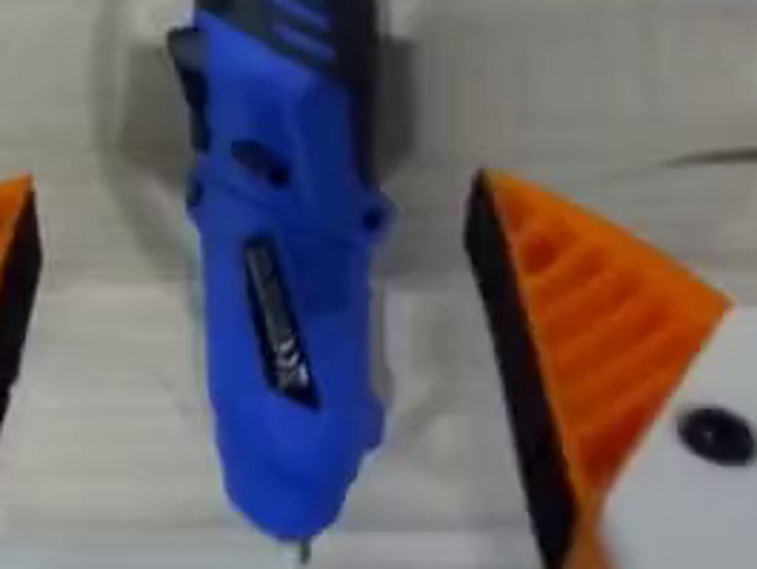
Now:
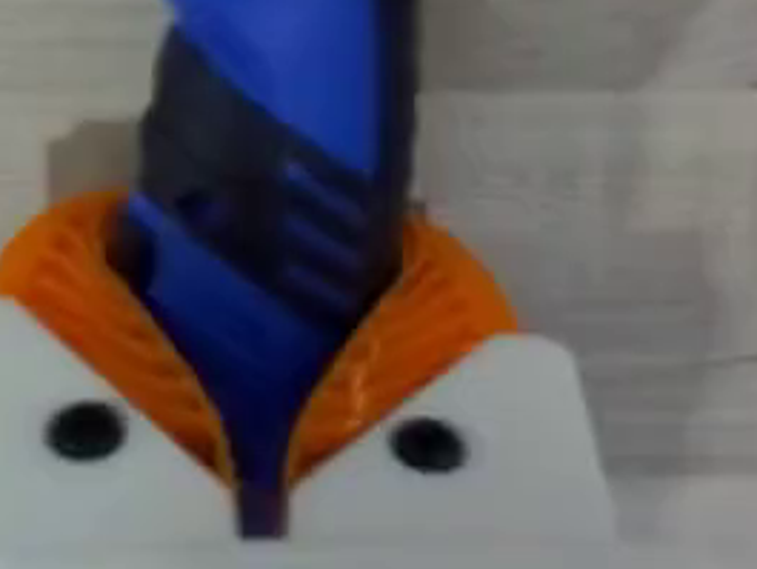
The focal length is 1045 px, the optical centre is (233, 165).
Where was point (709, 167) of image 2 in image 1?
[602, 11]
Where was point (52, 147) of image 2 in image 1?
[160, 19]
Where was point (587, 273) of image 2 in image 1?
[527, 96]
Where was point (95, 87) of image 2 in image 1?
out of view
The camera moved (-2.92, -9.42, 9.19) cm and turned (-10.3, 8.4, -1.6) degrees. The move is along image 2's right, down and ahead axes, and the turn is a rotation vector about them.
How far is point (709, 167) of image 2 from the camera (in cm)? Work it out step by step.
In image 1: (602, 11)
Lens distortion: small
With the camera's turn undone = (602, 11) rotated by (10.3, -8.4, 1.6) degrees = (455, -170)
Parallax in y = -170 - 167 = -337 px
Pixels from centre = -170 - 165 = -335 px
Depth = (focal length * move down - pixels from centre * move ahead) / parallax = (1045 * (-9.42) - (-335) * 9.19) / (-337) = (-9843.9 - (-3078.65)) / (-337) = -6765.25 / (-337) = 20.1 cm
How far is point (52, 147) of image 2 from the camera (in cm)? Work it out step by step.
In image 1: (160, 19)
Lens distortion: small
With the camera's turn undone = (160, 19) rotated by (10.3, -8.4, 1.6) degrees = (3, -190)
Parallax in y = -190 - 147 = -337 px
Pixels from centre = -190 - 165 = -355 px
Depth = (focal length * move down - pixels from centre * move ahead) / parallax = (1045 * (-9.42) - (-355) * 9.19) / (-337) = (-9843.9 - (-3262.45)) / (-337) = -6581.45 / (-337) = 19.5 cm
